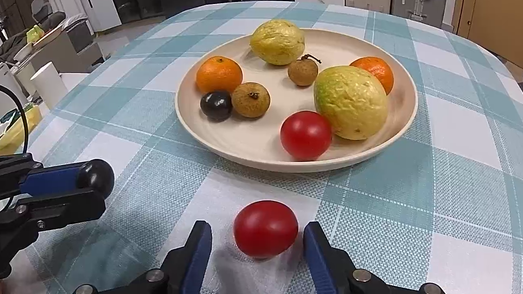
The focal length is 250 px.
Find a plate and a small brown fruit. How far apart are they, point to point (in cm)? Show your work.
Plate: pixel (245, 141), depth ≈ 18.7 cm
Small brown fruit: pixel (250, 98), depth ≈ 18.3 cm
Difference across the image ≈ 3.4 cm
Depth difference = 18.7 - 18.3 = 0.4 cm
Straight-line distance = sqrt(difference across the image^2 + depth difference^2) = sqrt(3.4^2 + 0.4^2) = 3.4 cm
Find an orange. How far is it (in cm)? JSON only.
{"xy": [219, 72], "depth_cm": 20.2}
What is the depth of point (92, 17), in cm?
242.9
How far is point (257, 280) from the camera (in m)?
0.126
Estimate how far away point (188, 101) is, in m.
0.203
